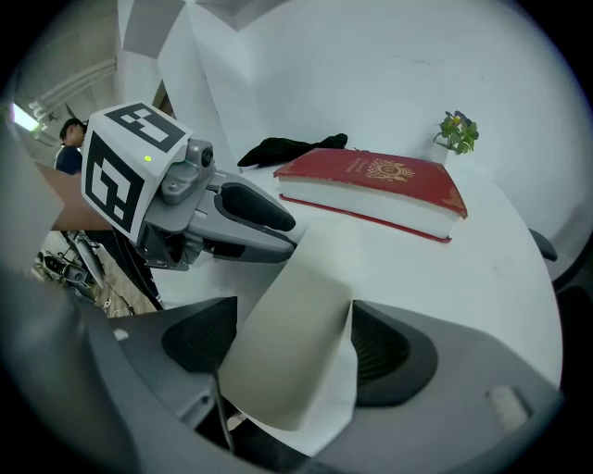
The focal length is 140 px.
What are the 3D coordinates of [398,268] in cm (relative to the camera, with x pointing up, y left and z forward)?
(-3.6, -10.7, 12.4)

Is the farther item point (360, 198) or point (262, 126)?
point (262, 126)

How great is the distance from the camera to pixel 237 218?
11.2 cm

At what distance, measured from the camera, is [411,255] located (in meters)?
0.130

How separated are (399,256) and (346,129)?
0.426 meters

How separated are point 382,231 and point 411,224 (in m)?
0.040

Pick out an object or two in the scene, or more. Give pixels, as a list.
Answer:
- case (296,333)

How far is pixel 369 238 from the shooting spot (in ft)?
0.519

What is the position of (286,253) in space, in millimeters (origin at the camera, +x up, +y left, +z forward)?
(-17, 8, 128)

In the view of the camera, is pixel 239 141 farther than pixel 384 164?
Yes

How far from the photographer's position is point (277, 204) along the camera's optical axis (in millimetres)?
168

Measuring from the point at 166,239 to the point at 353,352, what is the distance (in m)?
0.163

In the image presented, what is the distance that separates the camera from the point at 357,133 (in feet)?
1.175

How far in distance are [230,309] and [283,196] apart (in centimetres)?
20.9

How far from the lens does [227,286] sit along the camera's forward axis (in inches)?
5.71

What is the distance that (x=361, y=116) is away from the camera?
314 mm

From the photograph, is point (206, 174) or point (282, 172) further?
point (282, 172)

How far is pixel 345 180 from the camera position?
16.6cm
